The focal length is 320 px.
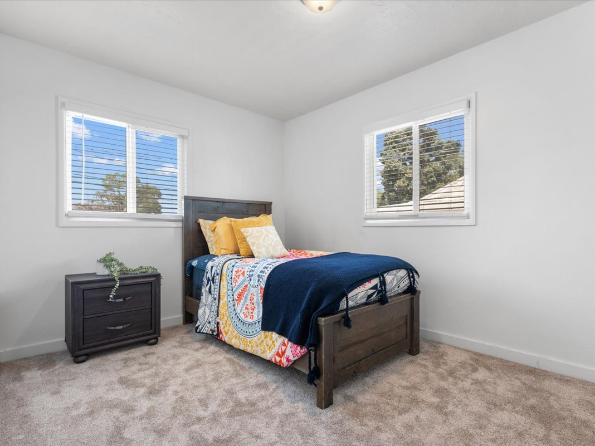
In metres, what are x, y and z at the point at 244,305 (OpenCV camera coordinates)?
(-0.40, 0.63, 2.47)

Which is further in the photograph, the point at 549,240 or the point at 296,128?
the point at 296,128

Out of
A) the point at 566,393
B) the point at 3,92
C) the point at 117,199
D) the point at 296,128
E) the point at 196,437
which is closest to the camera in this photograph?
the point at 196,437

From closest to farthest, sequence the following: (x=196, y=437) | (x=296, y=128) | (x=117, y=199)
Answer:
(x=196, y=437), (x=117, y=199), (x=296, y=128)

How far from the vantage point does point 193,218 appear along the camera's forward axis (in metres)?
3.58

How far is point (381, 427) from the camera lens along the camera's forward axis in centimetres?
167

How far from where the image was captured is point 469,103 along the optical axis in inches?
108

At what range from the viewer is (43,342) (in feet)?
8.93

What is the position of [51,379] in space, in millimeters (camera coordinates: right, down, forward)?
(-1671, 1065, 2238)

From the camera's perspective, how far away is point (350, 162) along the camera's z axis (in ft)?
12.2

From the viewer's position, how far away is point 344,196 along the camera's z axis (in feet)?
12.4

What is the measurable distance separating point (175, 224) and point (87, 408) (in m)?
1.94

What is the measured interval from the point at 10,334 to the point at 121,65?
8.10 feet

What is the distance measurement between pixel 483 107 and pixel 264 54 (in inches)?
75.3

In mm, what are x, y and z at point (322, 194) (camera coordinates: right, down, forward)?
(319, -354, 4029)

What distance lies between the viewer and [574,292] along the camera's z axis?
222cm

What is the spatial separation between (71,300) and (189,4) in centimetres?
231

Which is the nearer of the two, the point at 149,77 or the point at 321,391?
the point at 321,391

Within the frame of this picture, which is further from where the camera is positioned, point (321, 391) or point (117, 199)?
point (117, 199)

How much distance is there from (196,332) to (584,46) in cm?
373

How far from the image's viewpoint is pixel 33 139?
8.86 ft

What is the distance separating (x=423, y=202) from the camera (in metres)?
3.07

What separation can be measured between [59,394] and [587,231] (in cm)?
360
